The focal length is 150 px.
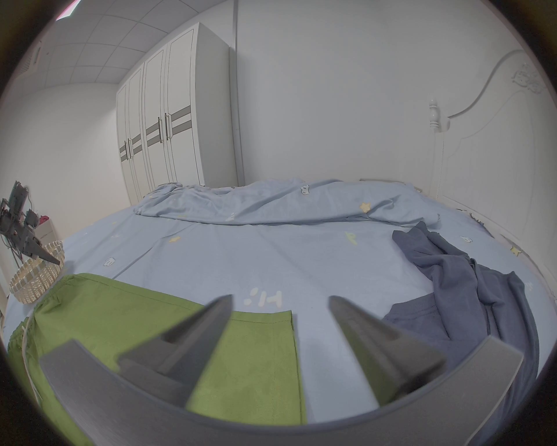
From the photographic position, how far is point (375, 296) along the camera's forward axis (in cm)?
16.8

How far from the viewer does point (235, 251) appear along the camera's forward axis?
292 millimetres

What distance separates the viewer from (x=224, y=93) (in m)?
1.085

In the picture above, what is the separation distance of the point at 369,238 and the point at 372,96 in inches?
54.83

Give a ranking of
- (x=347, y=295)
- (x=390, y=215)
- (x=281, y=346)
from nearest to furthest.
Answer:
(x=281, y=346) < (x=347, y=295) < (x=390, y=215)

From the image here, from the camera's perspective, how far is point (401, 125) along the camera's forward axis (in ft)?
3.023

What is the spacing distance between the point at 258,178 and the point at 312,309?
1.434 m

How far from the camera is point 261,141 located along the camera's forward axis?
4.308ft

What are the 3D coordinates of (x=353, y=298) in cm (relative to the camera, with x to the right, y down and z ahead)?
(10.0, 9.8, 17.3)

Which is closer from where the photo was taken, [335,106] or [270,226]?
[270,226]

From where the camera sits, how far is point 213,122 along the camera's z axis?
105.1 centimetres

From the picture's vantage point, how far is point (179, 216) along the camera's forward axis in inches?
19.41

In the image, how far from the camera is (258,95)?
44.98 inches

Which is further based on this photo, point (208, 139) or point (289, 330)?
point (208, 139)

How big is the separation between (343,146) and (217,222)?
1.225 m

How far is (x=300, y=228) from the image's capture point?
0.371 meters

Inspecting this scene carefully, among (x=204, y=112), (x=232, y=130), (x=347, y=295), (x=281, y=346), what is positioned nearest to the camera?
(x=281, y=346)

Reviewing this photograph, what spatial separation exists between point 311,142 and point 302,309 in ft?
4.409

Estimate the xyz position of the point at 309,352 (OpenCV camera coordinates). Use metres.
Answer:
(0.031, 0.126, 0.118)

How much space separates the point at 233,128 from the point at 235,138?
10.6 cm

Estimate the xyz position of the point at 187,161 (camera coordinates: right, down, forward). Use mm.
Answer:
(-717, -493, 1034)

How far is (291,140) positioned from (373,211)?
1.122m
